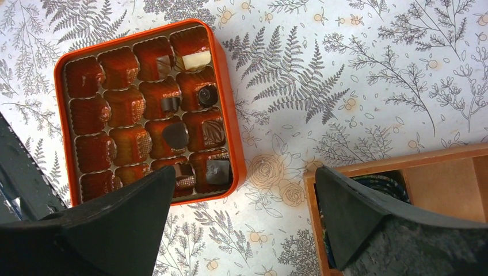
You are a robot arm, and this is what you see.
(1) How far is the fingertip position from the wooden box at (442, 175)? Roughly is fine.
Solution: The fingertips are 237 mm from the wooden box at (442, 175).
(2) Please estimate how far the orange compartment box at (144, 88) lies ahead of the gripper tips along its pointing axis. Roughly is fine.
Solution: Still 139 mm.
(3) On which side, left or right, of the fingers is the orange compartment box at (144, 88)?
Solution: Confirmed: left.
